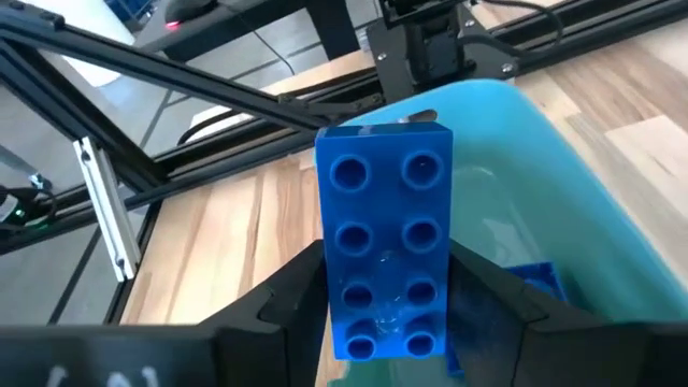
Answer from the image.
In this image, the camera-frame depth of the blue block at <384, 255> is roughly 88 mm.
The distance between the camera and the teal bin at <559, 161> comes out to 184 mm.
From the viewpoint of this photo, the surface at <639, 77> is 299 mm away.
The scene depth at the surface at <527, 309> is 64 mm.
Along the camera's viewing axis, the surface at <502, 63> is 329 mm out.
